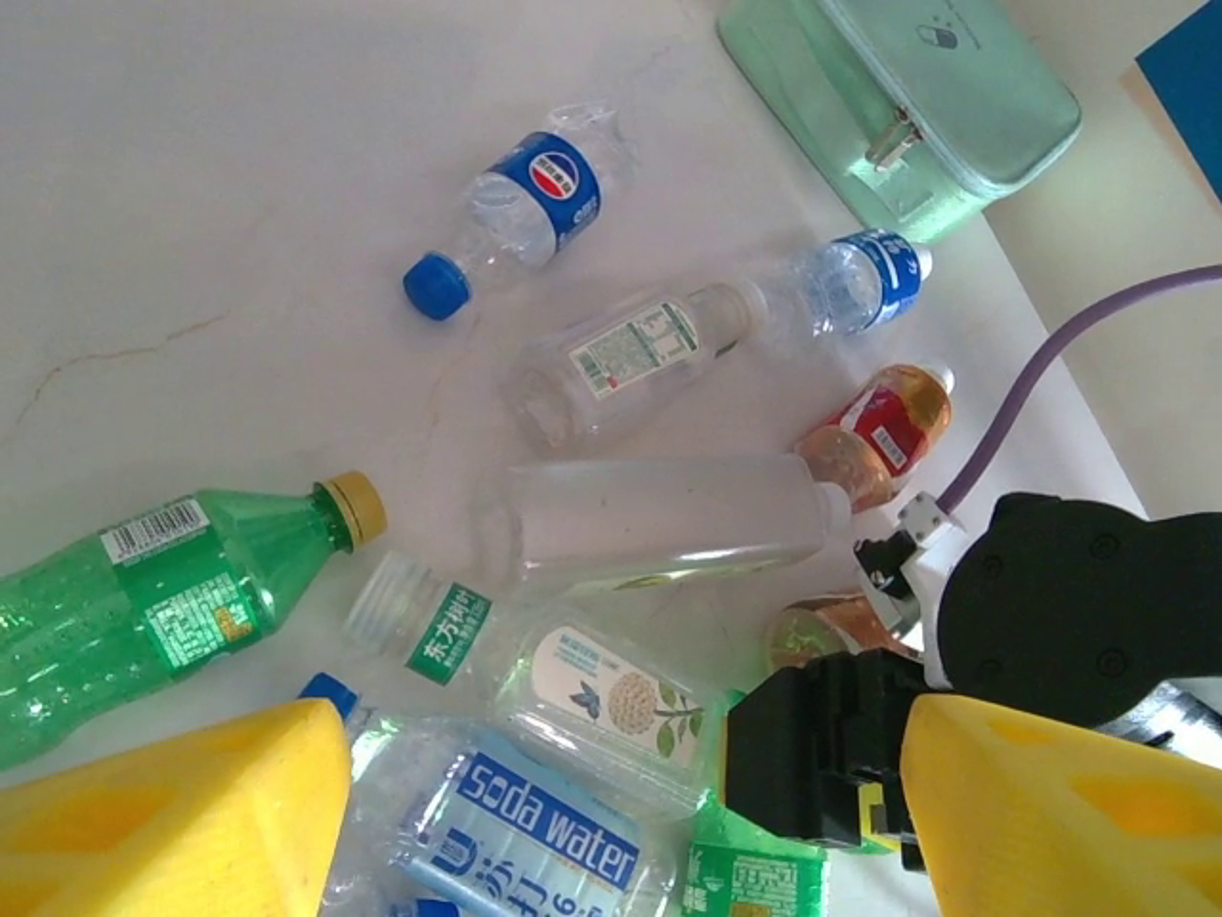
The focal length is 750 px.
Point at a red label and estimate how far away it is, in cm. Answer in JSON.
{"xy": [875, 415], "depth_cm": 43.2}
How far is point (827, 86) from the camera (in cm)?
53.4
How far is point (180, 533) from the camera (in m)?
0.26
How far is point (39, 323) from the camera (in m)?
0.31
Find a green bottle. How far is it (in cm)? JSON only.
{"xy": [111, 619], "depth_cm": 23.8}
